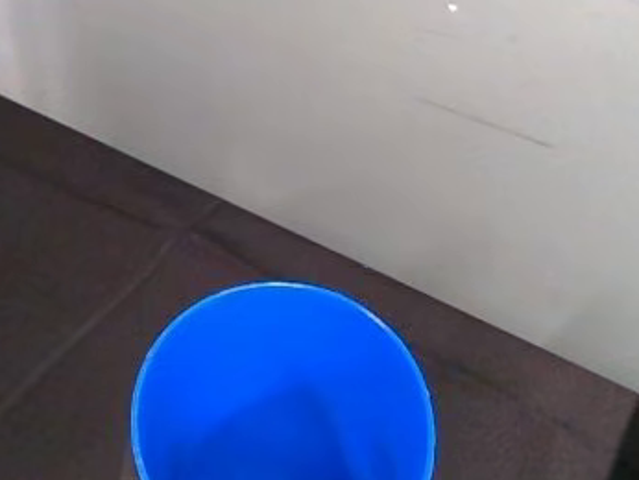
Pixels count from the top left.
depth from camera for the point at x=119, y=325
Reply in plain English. The point at x=119, y=325 has a depth from the camera of 37.3 cm.
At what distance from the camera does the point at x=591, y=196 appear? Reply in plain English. From the lens, the point at x=591, y=196 is about 62.0 cm away.
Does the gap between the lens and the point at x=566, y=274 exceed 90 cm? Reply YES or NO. NO
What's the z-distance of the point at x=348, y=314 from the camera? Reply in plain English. The point at x=348, y=314 lies at roughly 16.5 cm from the camera.
